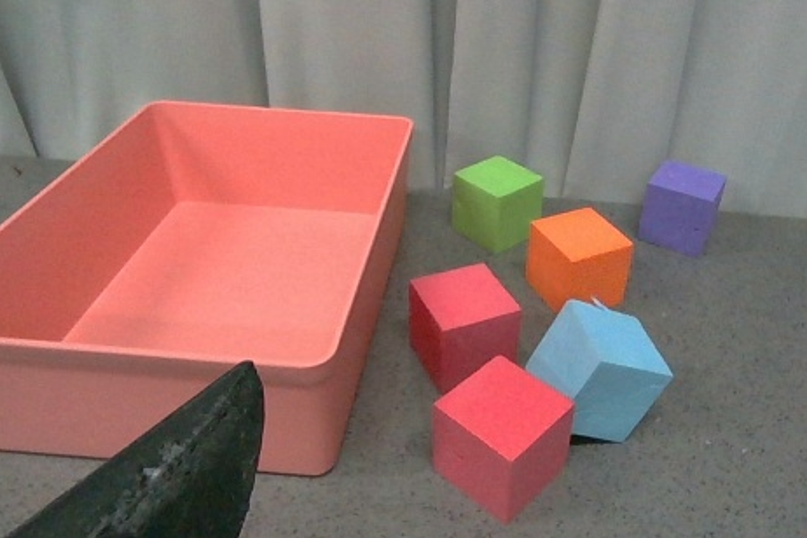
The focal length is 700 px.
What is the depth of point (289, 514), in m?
0.400
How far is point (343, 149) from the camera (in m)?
0.641
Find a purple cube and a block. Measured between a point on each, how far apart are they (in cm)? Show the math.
Purple cube: pixel (682, 194), depth ≈ 62.6 cm
Block: pixel (503, 421), depth ≈ 39.2 cm
Difference across the image ≈ 22.4 cm
Depth difference = 62.6 - 39.2 = 23.4 cm
Straight-line distance = √(difference across the image² + depth difference²) = √(22.4² + 23.4²) = 32.4 cm
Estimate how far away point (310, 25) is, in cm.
65.7
